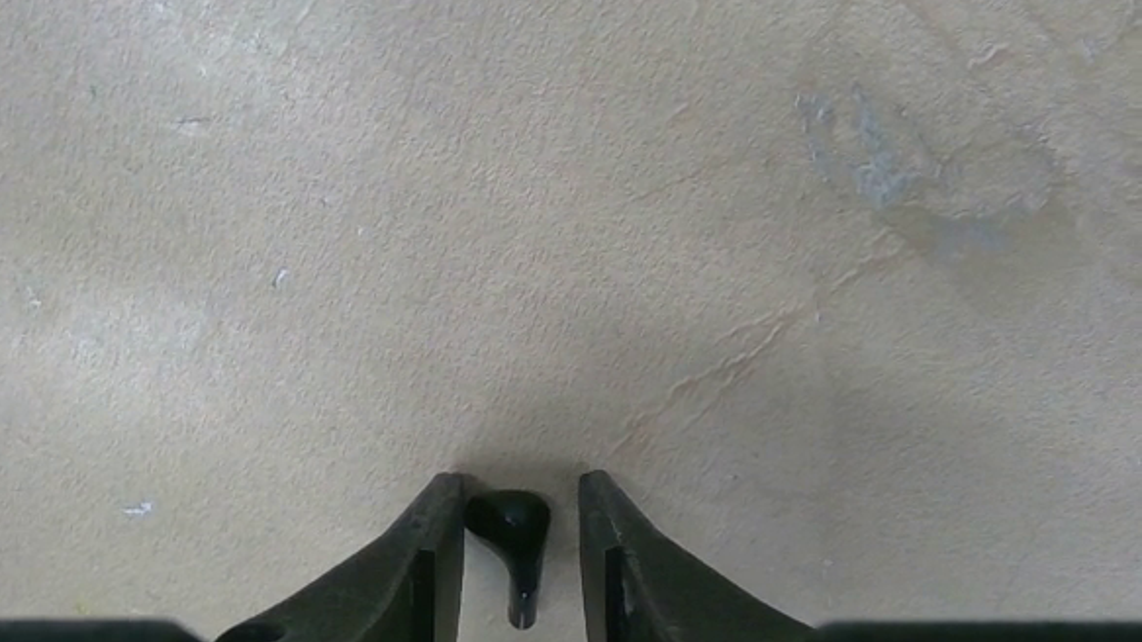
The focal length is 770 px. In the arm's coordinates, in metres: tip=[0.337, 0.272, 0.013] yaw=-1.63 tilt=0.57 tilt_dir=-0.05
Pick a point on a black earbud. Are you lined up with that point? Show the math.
Black earbud: pixel (504, 517)
Spot straight below the gripper: (522, 483)
Offset right in the picture: about -0.004 m
Offset up in the picture: about -0.006 m
Picture right, in the arm's axes = (cos(yaw), sin(yaw)) = (cos(-1.63), sin(-1.63)) = (-0.059, -0.998)
Picture up, in the arm's axes = (-sin(yaw), cos(yaw)) = (0.998, -0.059)
Move = offset right * picture right + offset up * picture up = -0.004 * (-0.059, -0.998) + (-0.006) * (0.998, -0.059) = (-0.006, 0.004) m
Goal = tip + move = (0.337, 0.272) + (-0.006, 0.004) = (0.331, 0.276) m
Distance to move = sqrt((-0.006)^2 + 0.004^2) = 0.007 m
Lined up (within 0.02 m)? 0.007 < 0.02, so yes
